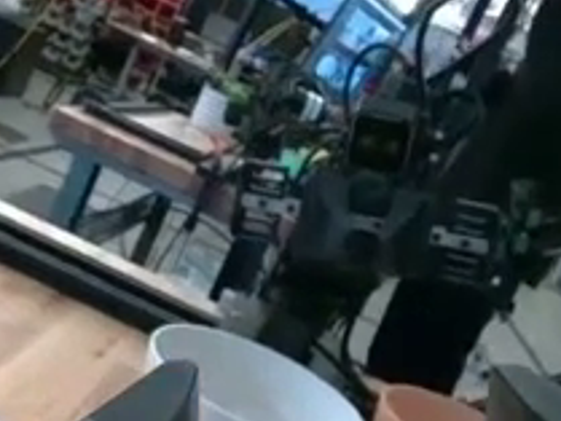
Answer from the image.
Quick one: depth of the spot at (6, 183)? (in mm) A rough figure will do.
Maybe 4201mm.
How much distance separates the camera from the spot at (339, 237)? (in mm) A rough figure will do.
Around 622mm.
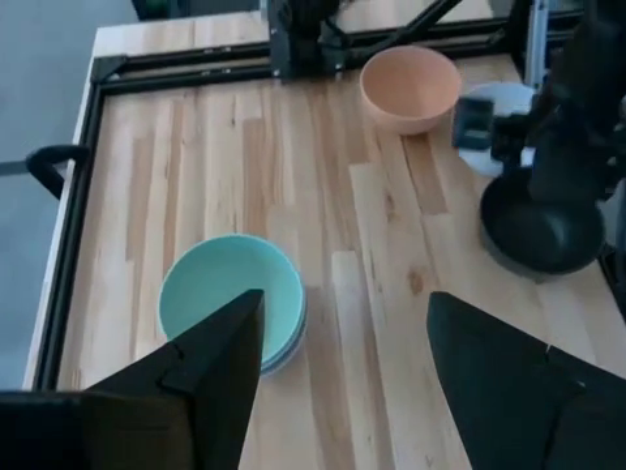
Quick one: depth of the spot at (412, 427)? (in mm) A rough figure will do.
Maybe 483mm.
How much distance separates the camera from the spot at (528, 409)? (in mm) A rough figure will do.
Around 64mm.
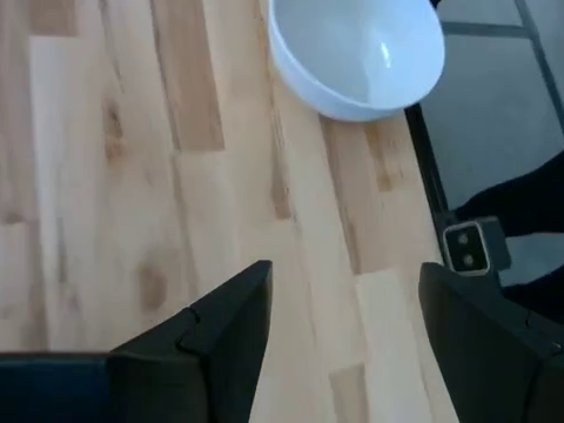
Quick one: depth of the spot at (149, 314)? (in mm) A rough figure will do.
Maybe 271mm.
How much distance separates the camera from the spot at (537, 80)? (in mm) A rough figure will do.
Around 1639mm.
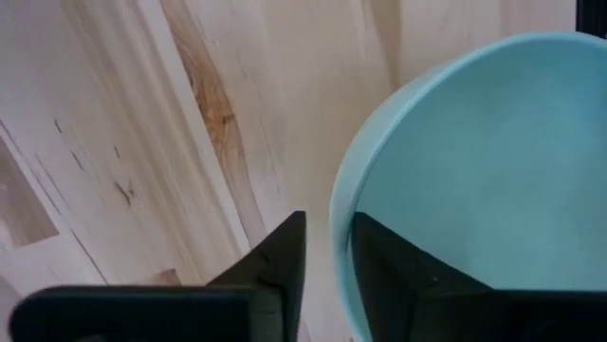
Quick one: depth of the spot at (547, 97)? (in mm) A rough figure will do.
Maybe 143mm.
How much distance separates the camera from the spot at (266, 180)? (in mm) A rough figure will do.
Around 171mm.
